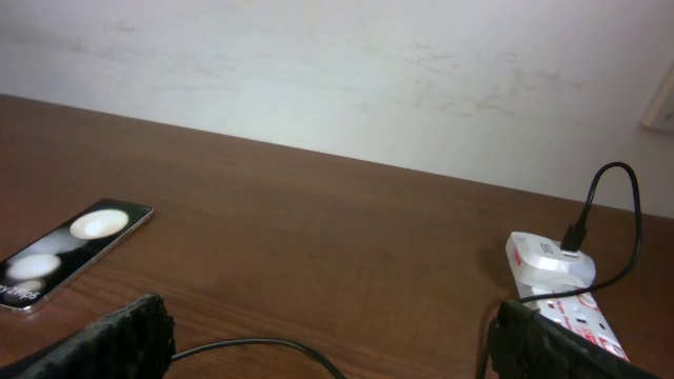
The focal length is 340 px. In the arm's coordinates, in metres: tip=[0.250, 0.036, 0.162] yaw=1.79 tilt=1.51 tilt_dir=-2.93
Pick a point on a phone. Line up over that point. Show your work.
Phone: pixel (40, 268)
Spot straight below the gripper: below the image
Error right in the image ≈ -0.260 m
Error up in the image ≈ 0.176 m
Image right, in the arm's axes = (cos(yaw), sin(yaw)) = (cos(1.79), sin(1.79)) = (-0.217, 0.976)
Image up, in the arm's axes = (-sin(yaw), cos(yaw)) = (-0.976, -0.217)
Move = error right * image right + error up * image up = -0.260 * (-0.217, 0.976) + 0.176 * (-0.976, -0.217) = (-0.115, -0.292) m
Goal = tip + move = (0.250, 0.036) + (-0.115, -0.292) = (0.135, -0.256) m
Distance to move = sqrt((-0.115)^2 + (-0.292)^2) = 0.314 m
Lined up before moving (within 0.02 m)? 0.314 >= 0.02, so no
